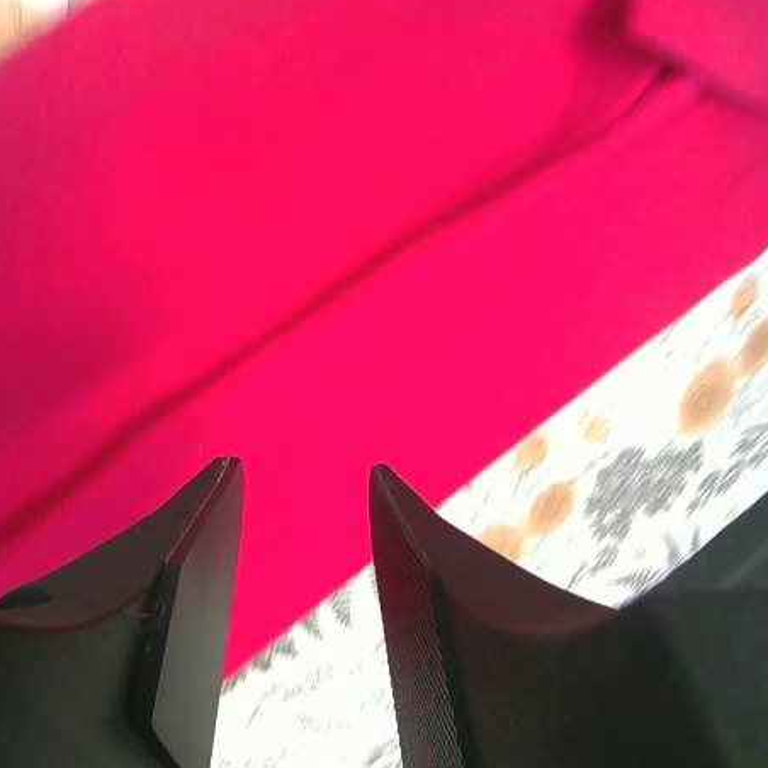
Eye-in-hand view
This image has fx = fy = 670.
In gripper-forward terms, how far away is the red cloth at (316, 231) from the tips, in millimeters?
Close to 92 millimeters.

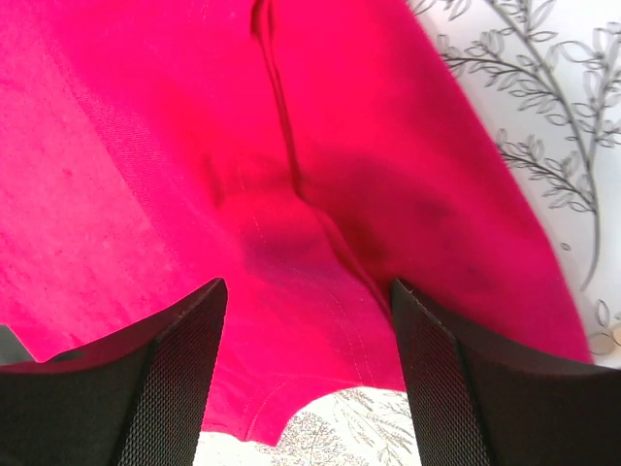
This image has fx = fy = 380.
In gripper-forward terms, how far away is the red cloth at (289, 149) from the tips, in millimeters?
Close to 35 millimeters.

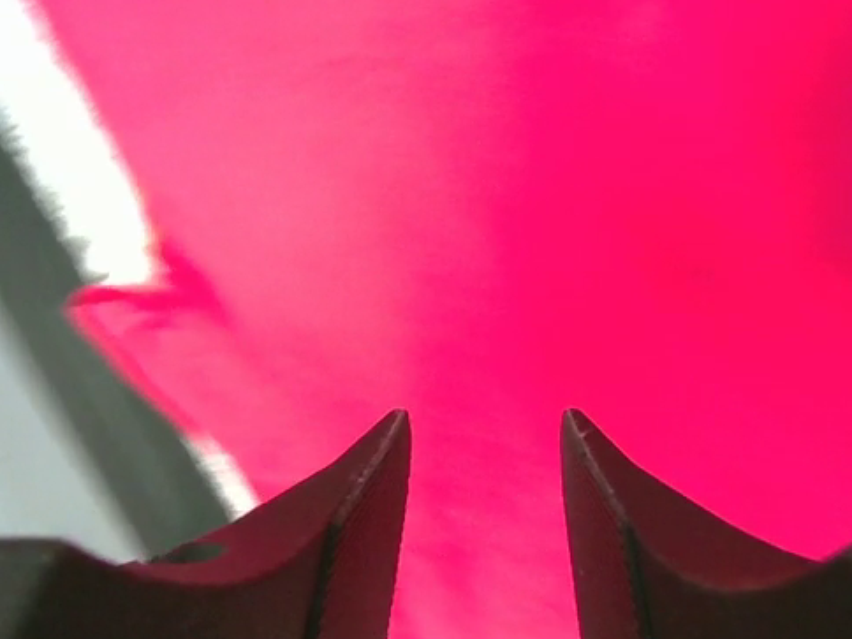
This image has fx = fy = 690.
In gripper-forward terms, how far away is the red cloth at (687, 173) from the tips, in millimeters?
Close to 74 millimeters.

